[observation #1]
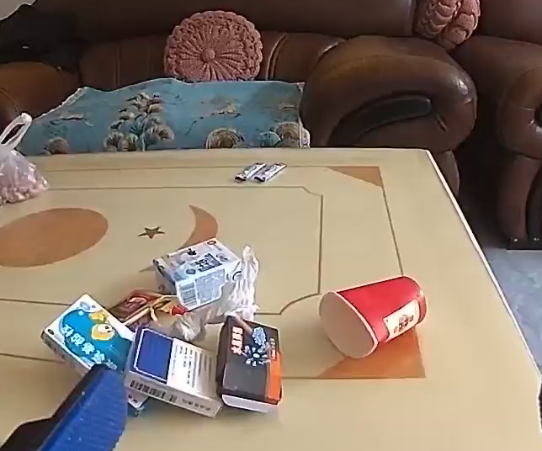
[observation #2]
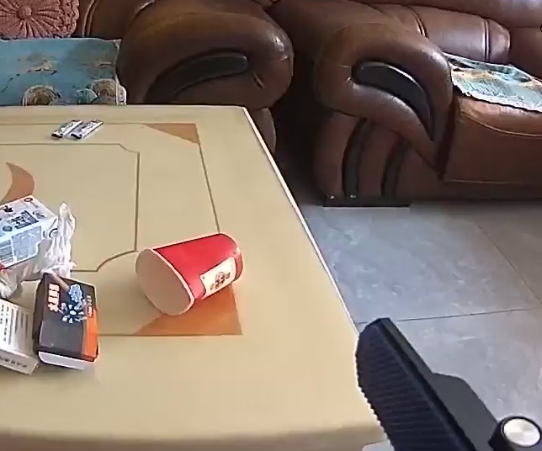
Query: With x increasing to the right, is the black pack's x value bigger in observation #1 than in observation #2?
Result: yes
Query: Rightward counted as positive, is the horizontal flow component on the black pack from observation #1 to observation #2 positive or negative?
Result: negative
